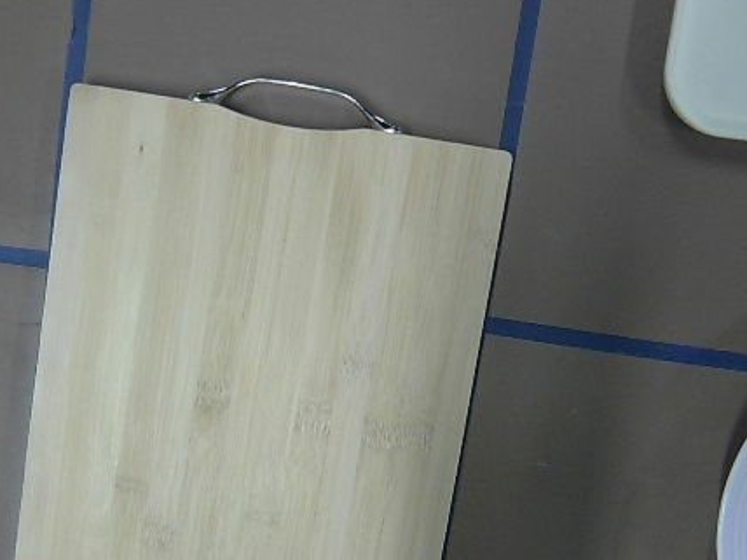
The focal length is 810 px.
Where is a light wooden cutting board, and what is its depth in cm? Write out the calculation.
Location: (269, 288)
Opposite edges: (37, 372), (461, 440)
Apparent size = √((461 − 37)² + (440 − 372)²) = 429 px
Actual size ≈ 24.4 cm
Distance from the camera = focal length × actual size ÷ apparent size = 810 × 24.4 ÷ 429 = 46.1 cm
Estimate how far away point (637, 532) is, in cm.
46.3
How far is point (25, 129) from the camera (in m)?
0.45
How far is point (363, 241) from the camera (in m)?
0.45
